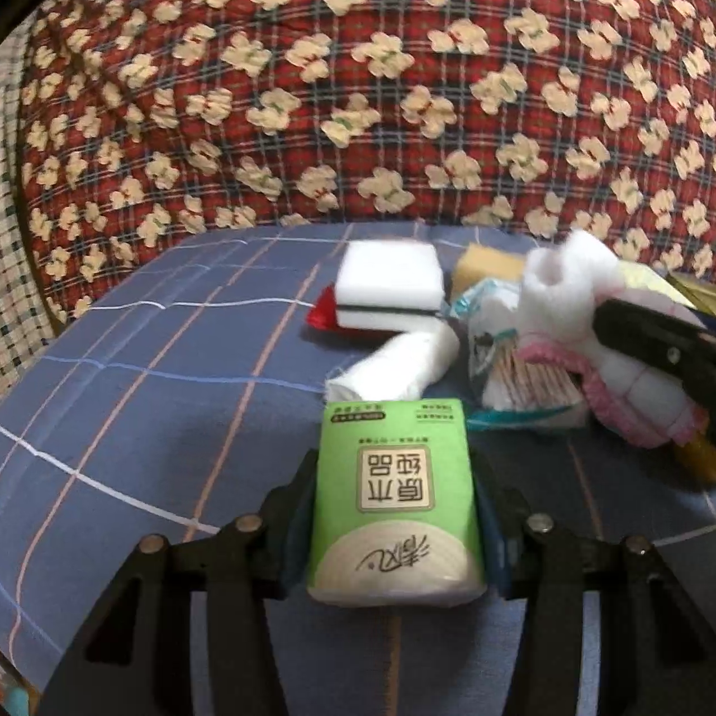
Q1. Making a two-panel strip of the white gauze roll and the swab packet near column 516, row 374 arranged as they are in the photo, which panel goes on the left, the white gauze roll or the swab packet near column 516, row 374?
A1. The white gauze roll

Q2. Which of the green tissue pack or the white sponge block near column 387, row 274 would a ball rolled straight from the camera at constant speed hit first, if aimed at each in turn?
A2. The green tissue pack

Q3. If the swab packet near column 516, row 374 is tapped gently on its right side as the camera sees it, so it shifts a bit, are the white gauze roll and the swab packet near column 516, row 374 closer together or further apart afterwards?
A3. Closer together

